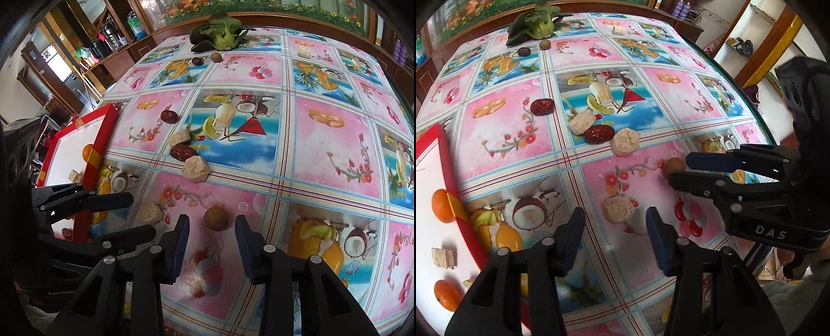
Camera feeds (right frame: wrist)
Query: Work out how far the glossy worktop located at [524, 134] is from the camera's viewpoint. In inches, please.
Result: 5.8 inches
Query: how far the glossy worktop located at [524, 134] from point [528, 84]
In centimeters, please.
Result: 9.0 centimeters
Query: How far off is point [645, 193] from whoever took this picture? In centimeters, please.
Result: 15.0 centimeters
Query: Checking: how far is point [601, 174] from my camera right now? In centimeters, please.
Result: 14.8 centimeters
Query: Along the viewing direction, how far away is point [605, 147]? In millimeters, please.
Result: 160 millimeters
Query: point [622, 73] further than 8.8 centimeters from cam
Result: yep
